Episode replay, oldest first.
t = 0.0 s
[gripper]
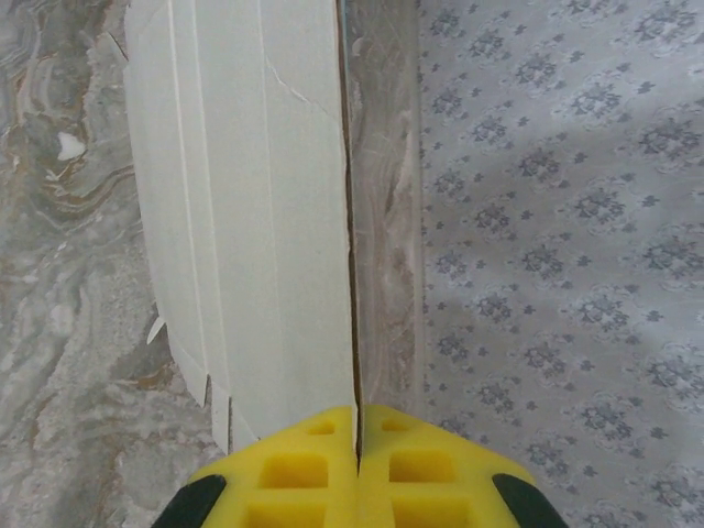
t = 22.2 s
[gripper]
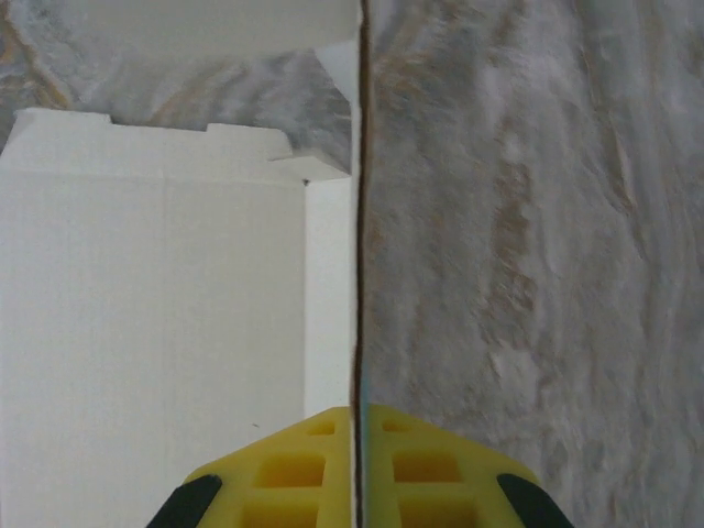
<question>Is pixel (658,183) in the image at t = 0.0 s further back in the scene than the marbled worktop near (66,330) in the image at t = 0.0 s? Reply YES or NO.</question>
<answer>YES.</answer>
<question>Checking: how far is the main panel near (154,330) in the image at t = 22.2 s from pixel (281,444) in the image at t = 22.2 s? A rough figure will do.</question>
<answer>Just about 6 inches.</answer>
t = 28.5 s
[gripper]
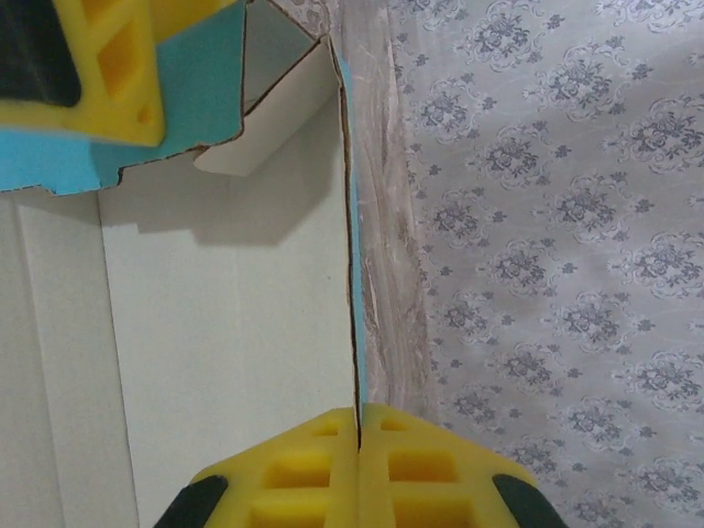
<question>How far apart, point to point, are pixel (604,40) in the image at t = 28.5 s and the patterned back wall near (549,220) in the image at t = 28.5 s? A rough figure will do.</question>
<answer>Looks like 7 inches.</answer>
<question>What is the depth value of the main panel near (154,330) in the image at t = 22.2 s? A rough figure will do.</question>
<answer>Estimated at 8 inches.</answer>
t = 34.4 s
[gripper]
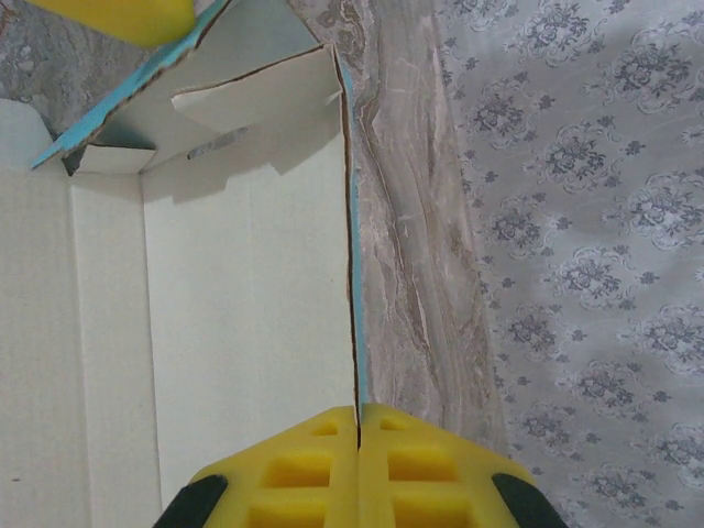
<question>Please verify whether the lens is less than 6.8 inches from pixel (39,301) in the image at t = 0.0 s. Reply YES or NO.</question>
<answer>NO.</answer>
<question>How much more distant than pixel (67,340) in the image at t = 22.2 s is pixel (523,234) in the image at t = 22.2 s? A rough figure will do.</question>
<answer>Looks like 3 inches.</answer>
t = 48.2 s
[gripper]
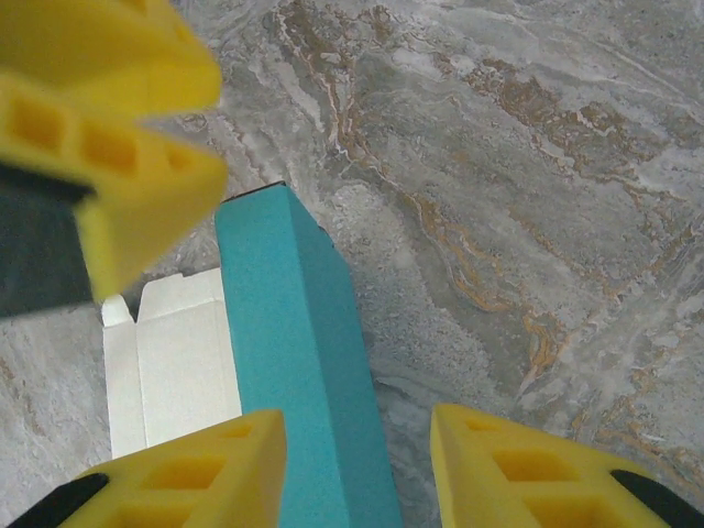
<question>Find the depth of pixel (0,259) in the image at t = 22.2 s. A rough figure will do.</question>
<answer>Estimated at 7 inches.</answer>
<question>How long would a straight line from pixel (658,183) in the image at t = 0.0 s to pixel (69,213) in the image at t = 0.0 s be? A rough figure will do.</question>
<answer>Best guess: 21 inches.</answer>
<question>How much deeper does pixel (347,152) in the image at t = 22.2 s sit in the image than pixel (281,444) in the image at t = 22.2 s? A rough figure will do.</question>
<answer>About 6 inches further away.</answer>
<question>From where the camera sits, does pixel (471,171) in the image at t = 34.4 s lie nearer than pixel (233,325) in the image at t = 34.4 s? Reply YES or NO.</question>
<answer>NO.</answer>
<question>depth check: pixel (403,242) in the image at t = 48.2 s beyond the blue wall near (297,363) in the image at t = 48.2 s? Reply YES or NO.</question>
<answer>YES.</answer>
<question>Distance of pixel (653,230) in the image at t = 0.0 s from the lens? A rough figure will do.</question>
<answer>Roughly 17 inches from the viewpoint.</answer>
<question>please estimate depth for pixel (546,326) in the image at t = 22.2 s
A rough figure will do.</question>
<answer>It's roughly 11 inches from the lens.</answer>
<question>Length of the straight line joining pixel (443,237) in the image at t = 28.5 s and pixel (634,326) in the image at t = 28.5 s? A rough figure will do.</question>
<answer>That's roughly 8 inches.</answer>
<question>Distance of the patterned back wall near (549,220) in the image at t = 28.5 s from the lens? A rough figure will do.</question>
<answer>Approximately 17 inches.</answer>
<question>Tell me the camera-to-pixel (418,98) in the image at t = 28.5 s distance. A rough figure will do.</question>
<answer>Looks like 18 inches.</answer>
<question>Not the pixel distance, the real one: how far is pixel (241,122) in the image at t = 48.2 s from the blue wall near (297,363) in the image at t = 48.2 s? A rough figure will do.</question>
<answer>My estimate is 9 inches.</answer>
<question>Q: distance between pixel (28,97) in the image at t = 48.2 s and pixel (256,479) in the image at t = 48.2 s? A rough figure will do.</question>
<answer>I'd say 3 inches.</answer>
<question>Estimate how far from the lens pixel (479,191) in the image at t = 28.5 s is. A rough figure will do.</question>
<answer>Approximately 18 inches.</answer>
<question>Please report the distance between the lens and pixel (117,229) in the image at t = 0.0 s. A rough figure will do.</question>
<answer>Approximately 14 inches.</answer>
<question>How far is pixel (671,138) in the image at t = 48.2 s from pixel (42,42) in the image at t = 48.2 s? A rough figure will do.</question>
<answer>That's roughly 11 inches.</answer>
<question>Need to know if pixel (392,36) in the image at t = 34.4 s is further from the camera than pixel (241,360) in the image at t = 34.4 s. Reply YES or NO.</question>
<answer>YES.</answer>
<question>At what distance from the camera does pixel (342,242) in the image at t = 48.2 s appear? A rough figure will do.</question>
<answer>Roughly 11 inches.</answer>
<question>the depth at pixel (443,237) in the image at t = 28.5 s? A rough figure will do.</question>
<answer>I'd say 19 inches.</answer>
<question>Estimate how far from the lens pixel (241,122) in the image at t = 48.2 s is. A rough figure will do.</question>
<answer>It's 13 inches away.</answer>
